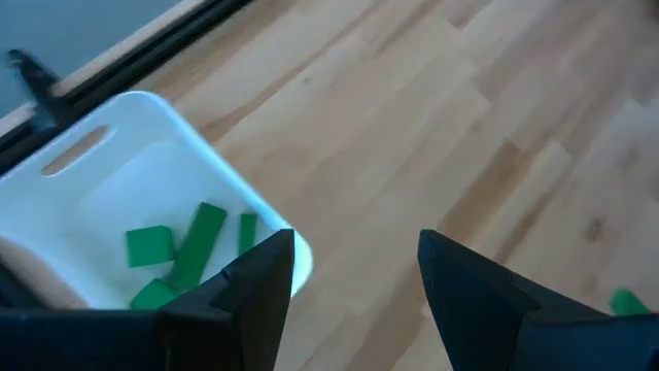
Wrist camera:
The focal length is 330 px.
Operator: What lateral correction lines the TCP up with the small green block at column 157, row 294? [centimetres] No need to be exact. Don't use digits.
Robot: Fifteen centimetres to the left.
Operator: How much does the wrist need to advance for the fingertips to be even with the white tray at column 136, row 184? [centimetres] No need to be exact. Don't use digits.
Robot: Nineteen centimetres.
Operator: Determine if the end effector, advanced 40 centimetres along its pointing direction, would still be short of the green bar block at column 248, row 217.
Robot: No.
Operator: Could you estimate how far the small green block at column 157, row 294 is from the camera? [centimetres] No need to be exact. Don't use digits.
Robot: Twenty-seven centimetres.
Operator: Relative to the gripper, how far over to the left or right is the white tray? [centimetres] No need to be exact. Don't use digits.
Robot: Nineteen centimetres to the left.
